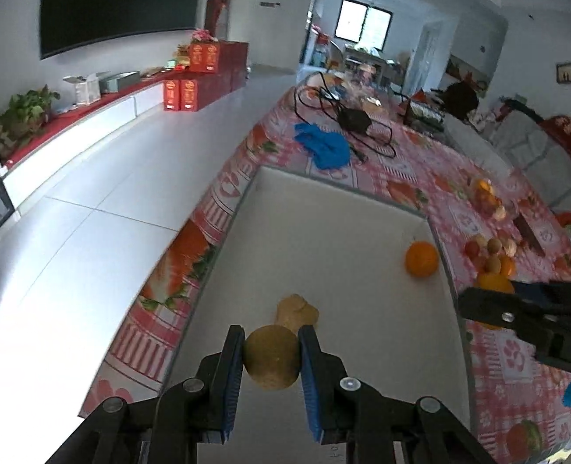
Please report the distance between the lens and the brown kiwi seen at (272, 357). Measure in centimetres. ~9.7 cm
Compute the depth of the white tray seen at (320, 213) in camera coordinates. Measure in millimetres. ~296 mm
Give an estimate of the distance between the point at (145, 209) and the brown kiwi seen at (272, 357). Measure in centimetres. ~115.3 cm
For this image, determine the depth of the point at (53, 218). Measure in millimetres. ~906 mm
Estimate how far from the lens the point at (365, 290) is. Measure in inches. ~9.0 in
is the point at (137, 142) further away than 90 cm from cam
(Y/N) Y
